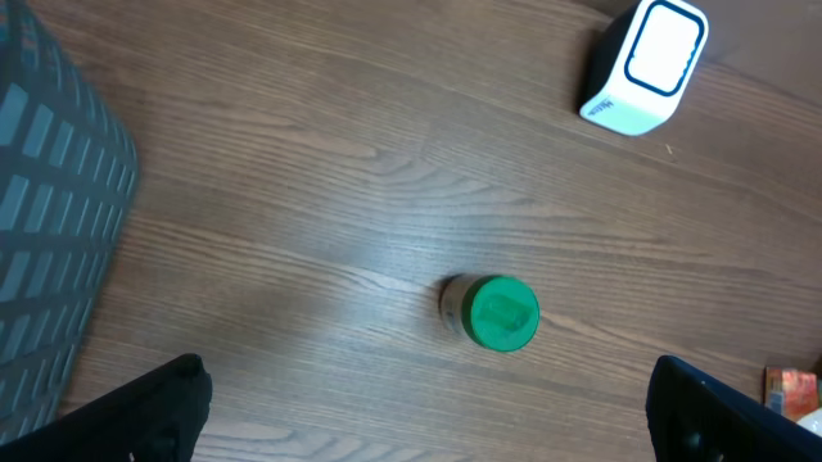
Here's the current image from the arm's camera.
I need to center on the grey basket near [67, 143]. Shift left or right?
left
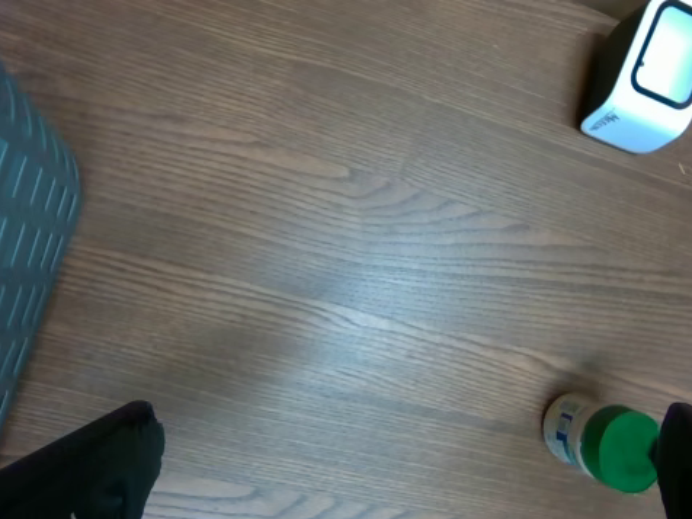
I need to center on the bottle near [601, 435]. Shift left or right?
right
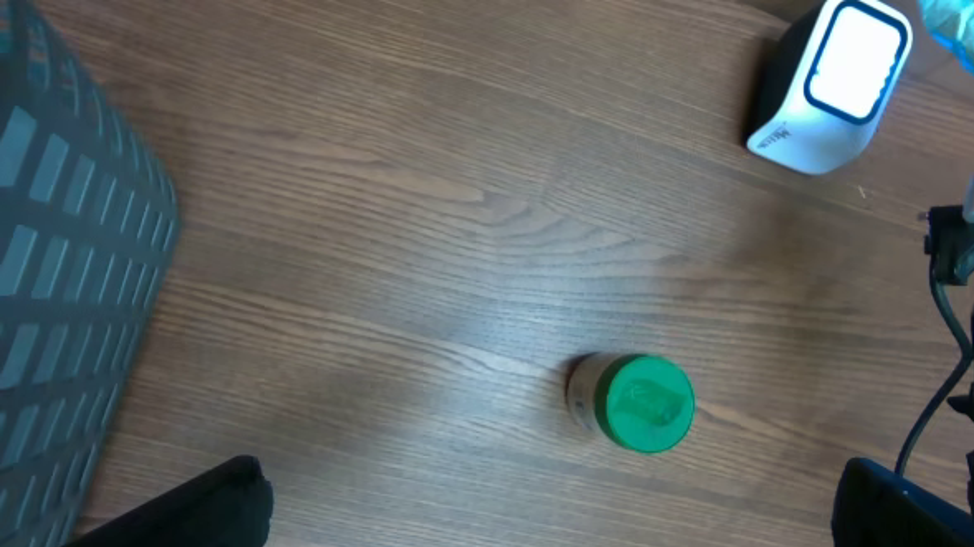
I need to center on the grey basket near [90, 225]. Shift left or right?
left
